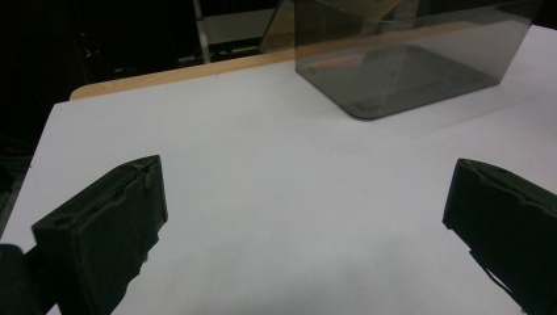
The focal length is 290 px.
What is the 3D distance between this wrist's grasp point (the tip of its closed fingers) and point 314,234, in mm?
94

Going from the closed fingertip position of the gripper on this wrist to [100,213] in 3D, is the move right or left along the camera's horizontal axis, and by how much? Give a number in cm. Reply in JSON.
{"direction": "left", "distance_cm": 4.6}

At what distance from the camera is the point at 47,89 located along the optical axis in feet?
3.796

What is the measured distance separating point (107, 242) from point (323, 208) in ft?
0.552

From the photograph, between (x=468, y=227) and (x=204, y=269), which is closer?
(x=468, y=227)

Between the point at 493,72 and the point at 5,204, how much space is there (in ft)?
4.961

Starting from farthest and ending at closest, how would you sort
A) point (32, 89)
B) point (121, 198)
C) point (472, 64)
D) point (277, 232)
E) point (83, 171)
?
point (32, 89), point (472, 64), point (83, 171), point (277, 232), point (121, 198)

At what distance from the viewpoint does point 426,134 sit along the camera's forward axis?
279 mm

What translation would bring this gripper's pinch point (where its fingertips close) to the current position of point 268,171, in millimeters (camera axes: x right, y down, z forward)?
(-18, 4, 131)

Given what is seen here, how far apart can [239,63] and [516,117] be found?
0.381 metres

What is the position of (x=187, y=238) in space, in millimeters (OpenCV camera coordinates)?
(-63, 55, 195)

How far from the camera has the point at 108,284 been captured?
0.199 ft

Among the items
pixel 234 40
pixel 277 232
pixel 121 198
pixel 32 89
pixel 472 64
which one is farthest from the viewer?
pixel 234 40

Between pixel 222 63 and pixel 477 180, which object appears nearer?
pixel 477 180

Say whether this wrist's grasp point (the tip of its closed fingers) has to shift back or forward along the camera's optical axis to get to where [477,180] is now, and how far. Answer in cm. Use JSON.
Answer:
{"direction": "back", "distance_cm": 3.7}

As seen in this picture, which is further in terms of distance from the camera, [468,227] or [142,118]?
[142,118]

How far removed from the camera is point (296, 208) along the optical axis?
0.213m

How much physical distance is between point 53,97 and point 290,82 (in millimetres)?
1256

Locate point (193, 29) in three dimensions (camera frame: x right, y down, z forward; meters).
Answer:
(-0.472, -0.714, 1.578)

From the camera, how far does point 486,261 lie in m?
0.075

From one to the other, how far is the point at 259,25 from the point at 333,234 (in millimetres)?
1730

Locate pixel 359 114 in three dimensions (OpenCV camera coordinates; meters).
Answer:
(0.084, -0.045, 0.299)

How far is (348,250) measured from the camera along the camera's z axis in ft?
0.606

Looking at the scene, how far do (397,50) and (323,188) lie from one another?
5.63 inches

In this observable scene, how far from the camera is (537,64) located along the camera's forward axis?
40.0cm

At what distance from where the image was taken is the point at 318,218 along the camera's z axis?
0.205m

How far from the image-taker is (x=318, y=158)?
256 millimetres
